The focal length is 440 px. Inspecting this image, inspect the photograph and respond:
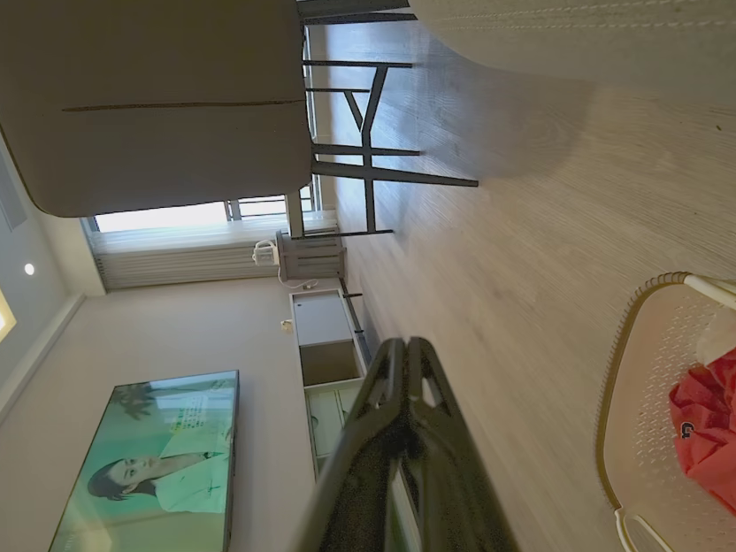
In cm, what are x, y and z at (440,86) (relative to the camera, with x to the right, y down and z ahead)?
(21.7, -56.1, 126.5)

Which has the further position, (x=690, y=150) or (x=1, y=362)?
(x=1, y=362)

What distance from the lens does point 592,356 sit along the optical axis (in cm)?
70.8

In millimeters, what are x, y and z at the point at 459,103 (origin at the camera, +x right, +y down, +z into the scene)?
(248, -465, 1151)

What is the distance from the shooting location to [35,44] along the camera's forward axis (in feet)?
2.404

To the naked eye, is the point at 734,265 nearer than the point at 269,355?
Yes

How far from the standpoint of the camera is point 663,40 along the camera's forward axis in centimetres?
16.7

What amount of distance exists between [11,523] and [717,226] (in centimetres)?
302.6

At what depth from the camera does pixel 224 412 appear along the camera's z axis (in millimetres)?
2623

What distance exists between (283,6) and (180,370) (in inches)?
107.63

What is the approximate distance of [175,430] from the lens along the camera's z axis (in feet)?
8.321

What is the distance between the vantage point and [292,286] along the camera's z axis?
3651 millimetres

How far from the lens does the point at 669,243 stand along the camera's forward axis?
530 mm

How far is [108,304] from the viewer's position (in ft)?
12.522

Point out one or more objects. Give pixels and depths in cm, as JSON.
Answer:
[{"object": "laundry basket", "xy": [634, 457], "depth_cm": 47.7}, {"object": "wall television", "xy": [143, 475], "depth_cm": 228.8}]

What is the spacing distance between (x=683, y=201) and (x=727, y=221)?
6.4 cm

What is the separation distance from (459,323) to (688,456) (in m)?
0.899

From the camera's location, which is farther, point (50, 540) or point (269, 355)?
point (269, 355)
